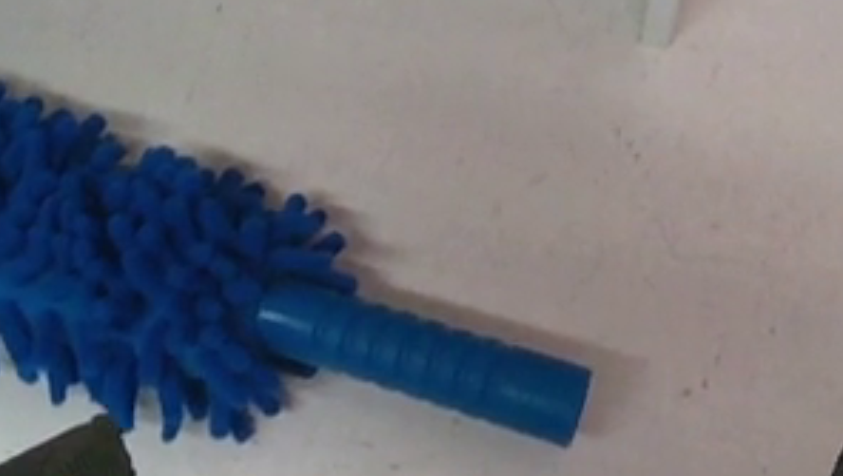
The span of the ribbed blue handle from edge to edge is 22 millimeters.
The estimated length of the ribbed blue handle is 100 millimeters.
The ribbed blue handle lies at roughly 327 millimeters from the camera.
